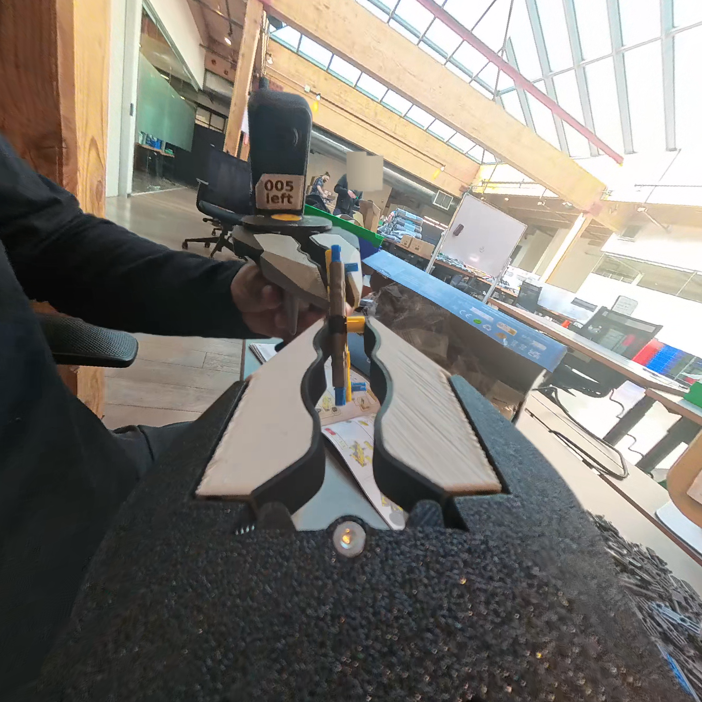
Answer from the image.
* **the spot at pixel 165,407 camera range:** 117.1 centimeters.
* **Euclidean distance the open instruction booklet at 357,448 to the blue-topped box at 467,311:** 23.6 centimeters.
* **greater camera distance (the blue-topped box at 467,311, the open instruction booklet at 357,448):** The blue-topped box.
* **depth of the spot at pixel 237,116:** 407.8 centimeters.
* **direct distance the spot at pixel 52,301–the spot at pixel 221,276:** 18.1 centimeters.
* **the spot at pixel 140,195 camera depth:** 459.0 centimeters.
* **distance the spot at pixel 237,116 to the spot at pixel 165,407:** 460.8 centimeters.
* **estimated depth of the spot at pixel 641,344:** 223.3 centimeters.
